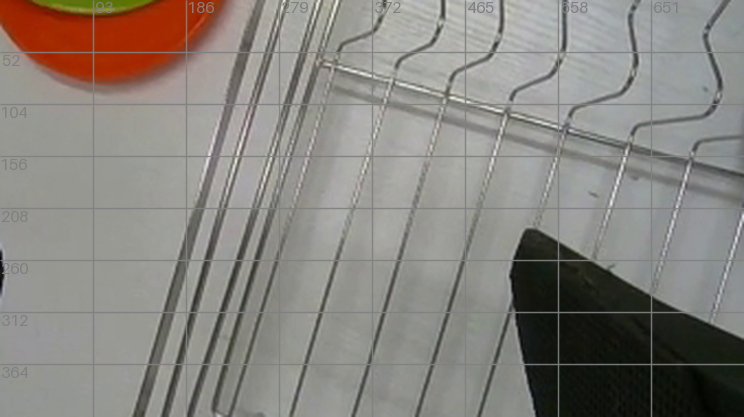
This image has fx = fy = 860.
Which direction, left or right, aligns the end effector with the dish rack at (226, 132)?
Left
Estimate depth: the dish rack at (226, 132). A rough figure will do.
~49 centimetres
